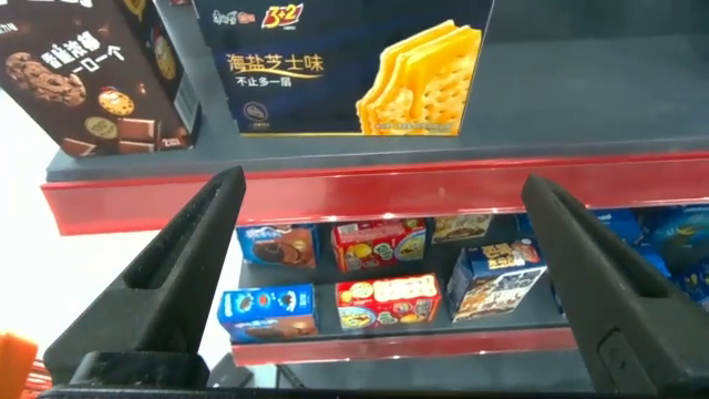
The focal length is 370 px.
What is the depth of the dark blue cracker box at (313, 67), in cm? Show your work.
True size ≈ 14.8 cm
Opposite edges: (217, 67), (475, 67)
Size in pixels = 475 − 217 = 258 px
Depth = focal length × true size ÷ size in pixels = 370 × 14.8 ÷ 258 = 21.2 cm
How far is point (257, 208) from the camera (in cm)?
24.7
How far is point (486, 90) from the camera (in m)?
0.283
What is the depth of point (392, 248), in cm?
58.1
